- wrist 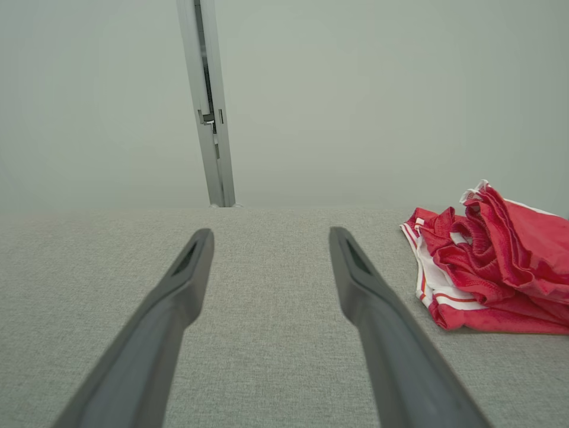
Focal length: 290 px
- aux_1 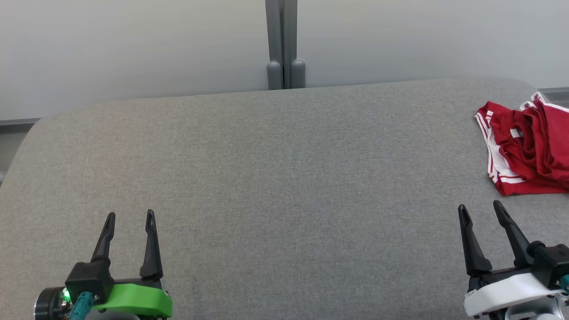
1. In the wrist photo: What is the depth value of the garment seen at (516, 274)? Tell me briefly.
Close to 26.6 cm.
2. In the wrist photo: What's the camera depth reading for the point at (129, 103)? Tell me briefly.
Somewhere near 72.3 cm.
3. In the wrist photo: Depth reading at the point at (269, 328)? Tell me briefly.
I'd estimate 27.4 cm.
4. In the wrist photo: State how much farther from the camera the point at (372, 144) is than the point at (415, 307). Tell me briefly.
Around 46.3 cm, I think.
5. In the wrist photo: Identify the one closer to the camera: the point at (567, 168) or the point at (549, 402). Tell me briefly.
The point at (549, 402) is the nearer one.
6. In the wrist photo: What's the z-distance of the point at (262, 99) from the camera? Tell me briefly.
The camera is 71.3 cm from the point at (262, 99).
